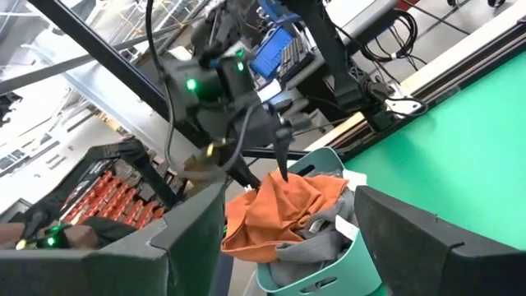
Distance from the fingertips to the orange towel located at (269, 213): 336 mm.
